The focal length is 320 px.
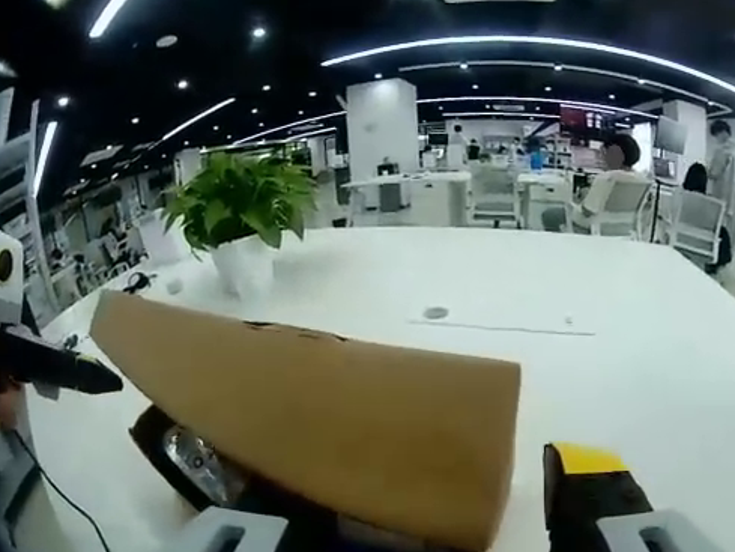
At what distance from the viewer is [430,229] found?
1.007 m

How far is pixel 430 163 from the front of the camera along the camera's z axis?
5.438 metres

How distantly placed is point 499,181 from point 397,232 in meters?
2.216

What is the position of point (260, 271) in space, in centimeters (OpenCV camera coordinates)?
(-24.7, -1.3, 70.2)

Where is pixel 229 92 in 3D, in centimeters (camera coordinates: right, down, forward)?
(-241.3, -298.2, 421.1)

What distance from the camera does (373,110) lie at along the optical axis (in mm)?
5128

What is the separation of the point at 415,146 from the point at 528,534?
5725mm

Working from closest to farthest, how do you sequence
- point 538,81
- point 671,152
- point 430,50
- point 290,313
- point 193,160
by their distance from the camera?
point 290,313, point 671,152, point 430,50, point 538,81, point 193,160

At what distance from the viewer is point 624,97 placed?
406.4cm

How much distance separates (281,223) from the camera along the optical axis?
0.692 meters

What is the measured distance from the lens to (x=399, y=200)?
16.871 ft

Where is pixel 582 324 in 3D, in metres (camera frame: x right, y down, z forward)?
(0.322, 0.070, 0.395)

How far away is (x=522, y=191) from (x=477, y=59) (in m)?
2.977

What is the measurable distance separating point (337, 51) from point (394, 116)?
1.880m

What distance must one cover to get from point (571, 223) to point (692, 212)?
122.4 centimetres

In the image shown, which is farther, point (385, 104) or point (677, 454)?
point (385, 104)

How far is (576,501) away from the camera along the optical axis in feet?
0.175

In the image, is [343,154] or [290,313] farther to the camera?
[343,154]

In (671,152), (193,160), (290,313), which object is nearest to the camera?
(290,313)

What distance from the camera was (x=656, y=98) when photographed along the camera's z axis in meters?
3.513

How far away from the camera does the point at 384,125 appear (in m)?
5.182

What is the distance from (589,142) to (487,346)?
10.490 feet

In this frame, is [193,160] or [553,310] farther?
[193,160]
